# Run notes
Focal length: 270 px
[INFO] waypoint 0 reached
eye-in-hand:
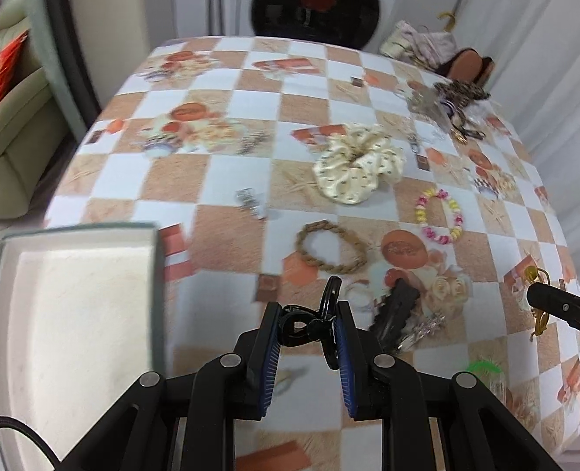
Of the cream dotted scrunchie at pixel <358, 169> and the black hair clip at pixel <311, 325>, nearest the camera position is the black hair clip.
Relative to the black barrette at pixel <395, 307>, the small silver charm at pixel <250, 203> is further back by 3.9 centimetres.
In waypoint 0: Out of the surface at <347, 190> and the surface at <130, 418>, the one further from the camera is the surface at <347, 190>.
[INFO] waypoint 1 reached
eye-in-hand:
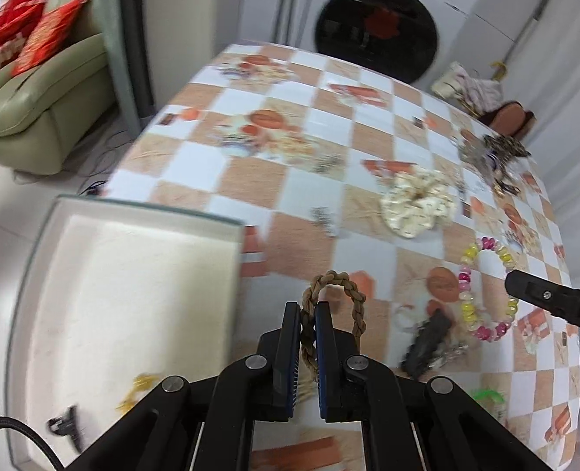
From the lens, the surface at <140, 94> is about 83.4 centimetres away.
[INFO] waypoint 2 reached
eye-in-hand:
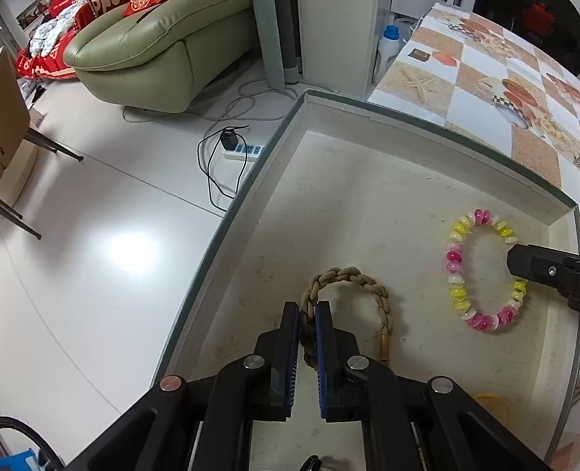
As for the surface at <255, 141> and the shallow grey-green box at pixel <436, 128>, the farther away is the surface at <255, 141>.
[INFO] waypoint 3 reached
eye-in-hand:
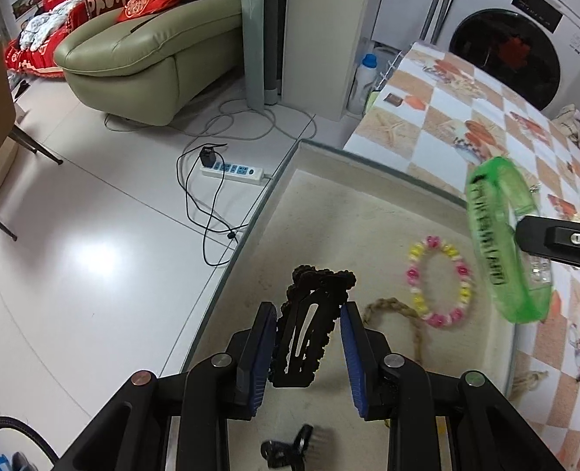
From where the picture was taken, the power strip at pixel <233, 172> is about 89.9 centimetres away.
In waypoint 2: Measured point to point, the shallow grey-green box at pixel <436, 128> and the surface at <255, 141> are 83.9 centimetres apart.
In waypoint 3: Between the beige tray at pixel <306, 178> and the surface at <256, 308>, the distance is 11.5 centimetres.
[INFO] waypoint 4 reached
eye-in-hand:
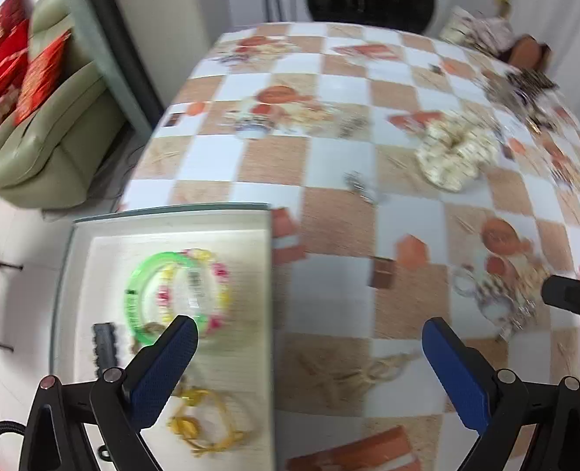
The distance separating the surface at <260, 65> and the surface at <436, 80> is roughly 26.2 centimetres.
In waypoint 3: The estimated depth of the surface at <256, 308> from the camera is 17.7 centimetres.
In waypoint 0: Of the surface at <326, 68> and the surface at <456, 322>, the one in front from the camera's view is the surface at <456, 322>.
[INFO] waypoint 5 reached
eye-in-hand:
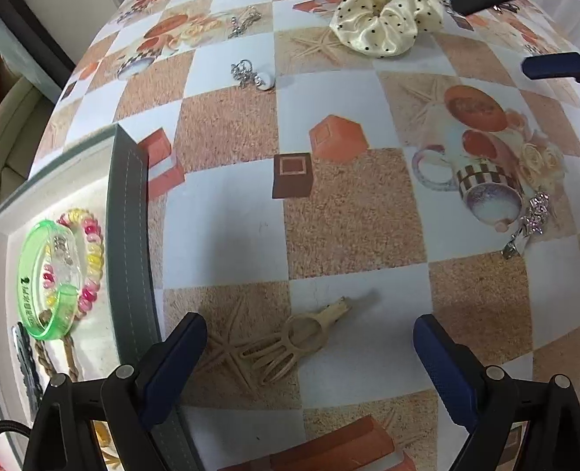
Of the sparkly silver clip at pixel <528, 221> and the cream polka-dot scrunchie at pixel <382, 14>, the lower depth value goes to the sparkly silver clip.
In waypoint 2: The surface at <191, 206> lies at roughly 83.2 centimetres from the camera.
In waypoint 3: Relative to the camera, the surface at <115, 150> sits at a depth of 97.1 centimetres.
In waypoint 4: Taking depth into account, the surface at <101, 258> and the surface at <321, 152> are 25.1 centimetres apart.
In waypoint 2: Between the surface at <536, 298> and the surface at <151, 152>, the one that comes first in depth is the surface at <536, 298>.
